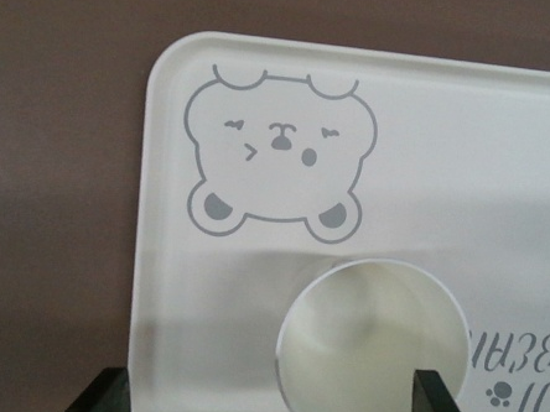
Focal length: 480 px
<question>Report the depth value at the surface at 406,301. Give it in inches. Tell me briefly.</question>
<answer>Roughly 10.1 inches from the viewpoint.</answer>
<question>At which pixel can you see the tray, and how far away, in inches?</question>
<answer>496,186, 10.5 inches</answer>
<question>Estimate, in the real 3D scene, the distance from the surface at 326,141 to the surface at 471,233. Give it in inches. Tell me briefly.</question>
<answer>Close to 3.8 inches.</answer>
